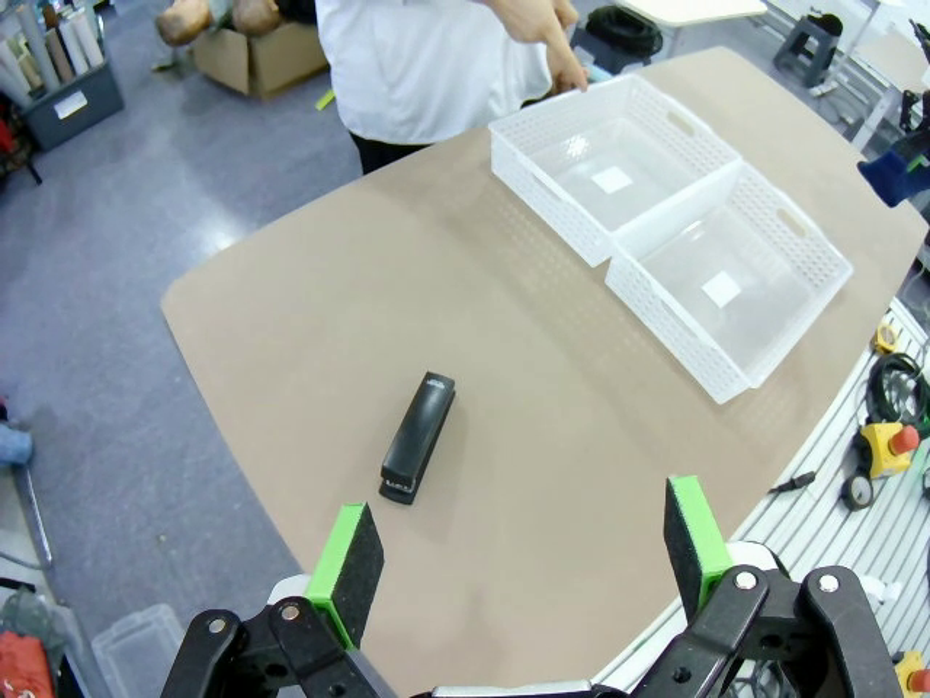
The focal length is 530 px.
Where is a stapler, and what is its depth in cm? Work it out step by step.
Position in the image: (417, 434)
Endpoints: (391, 499), (439, 375)
Size in the image = √((439 − 391)² + (499 − 375)²) = 133 px
Actual size ≈ 11.9 cm
Depth = focal length × actual size ÷ size in the image = 530 × 11.9 ÷ 133 = 47.4 cm
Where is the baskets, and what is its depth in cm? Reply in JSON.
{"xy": [661, 224], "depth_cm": 58.4}
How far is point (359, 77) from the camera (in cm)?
72.7
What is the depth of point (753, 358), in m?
0.562
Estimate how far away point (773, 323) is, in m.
0.590
